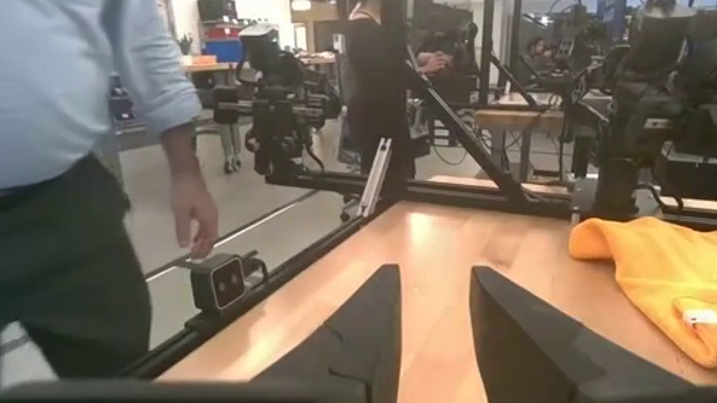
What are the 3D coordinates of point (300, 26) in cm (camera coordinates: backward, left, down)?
(-441.0, 53.6, -162.9)

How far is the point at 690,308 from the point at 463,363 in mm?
216

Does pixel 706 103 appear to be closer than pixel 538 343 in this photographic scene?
No

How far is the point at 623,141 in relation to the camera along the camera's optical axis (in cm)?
60.2

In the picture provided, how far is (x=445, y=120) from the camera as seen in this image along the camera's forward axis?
0.76m

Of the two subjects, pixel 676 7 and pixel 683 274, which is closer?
pixel 683 274

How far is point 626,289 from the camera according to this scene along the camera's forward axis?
0.47 metres

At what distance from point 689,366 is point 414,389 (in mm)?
234

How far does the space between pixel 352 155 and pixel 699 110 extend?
55.4 centimetres

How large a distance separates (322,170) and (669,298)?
63.2 cm

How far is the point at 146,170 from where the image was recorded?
163.54 inches

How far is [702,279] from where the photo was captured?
0.47 metres

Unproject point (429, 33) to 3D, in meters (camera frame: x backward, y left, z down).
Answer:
(-2.086, -0.323, -0.751)

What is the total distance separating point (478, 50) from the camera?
2206mm

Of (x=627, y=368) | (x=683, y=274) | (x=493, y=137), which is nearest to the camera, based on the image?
(x=627, y=368)

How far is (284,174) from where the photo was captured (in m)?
0.93

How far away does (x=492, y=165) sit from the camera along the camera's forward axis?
0.74 metres

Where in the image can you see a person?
(29,148)
